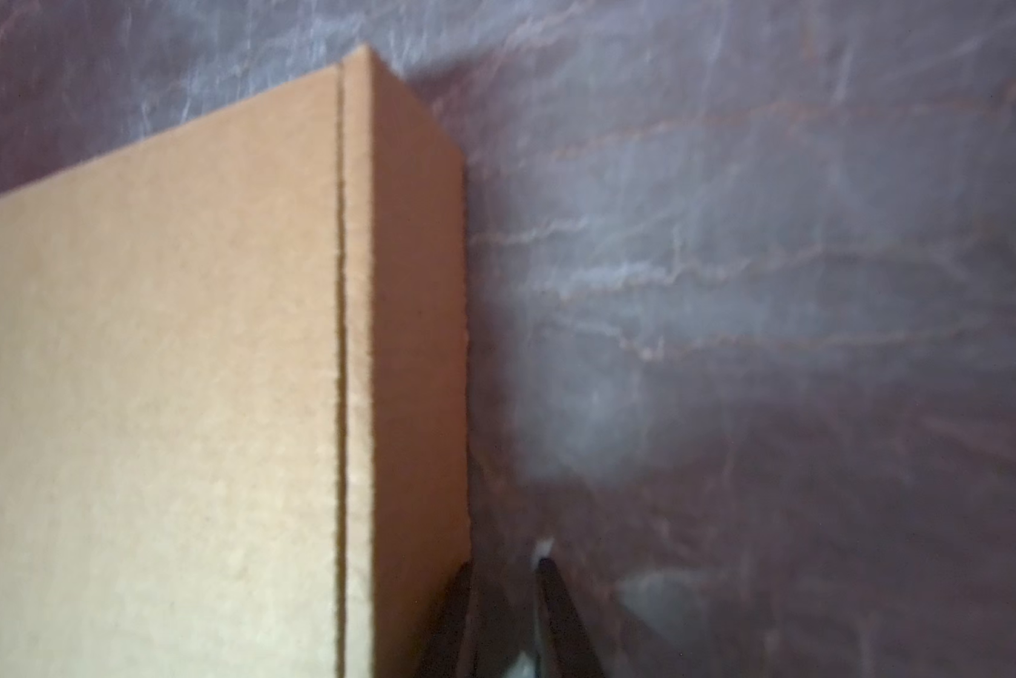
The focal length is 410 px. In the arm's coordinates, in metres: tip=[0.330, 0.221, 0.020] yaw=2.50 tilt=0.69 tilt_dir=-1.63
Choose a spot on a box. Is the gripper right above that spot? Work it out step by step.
Box: pixel (199, 342)
Going straight down, the gripper lands at: (508, 572)
Gap right in the picture ≈ -0.055 m
Gap up in the picture ≈ 0.052 m
Picture right, in the arm's axes = (cos(yaw), sin(yaw)) = (cos(2.50), sin(2.50)) = (-0.801, 0.598)
Picture up, in the arm's axes = (-sin(yaw), cos(yaw)) = (-0.598, -0.801)
Move = gap right · picture right + gap up · picture up = -0.055 · (-0.801, 0.598) + 0.052 · (-0.598, -0.801) = (0.013, -0.075) m
New position = tip + move = (0.330, 0.221) + (0.013, -0.075) = (0.343, 0.146) m
Distance to move = √(0.013² + (-0.075)²) = 0.076 m
Lined up (within 0.02 m)? 0.076 ≥ 0.02, so no
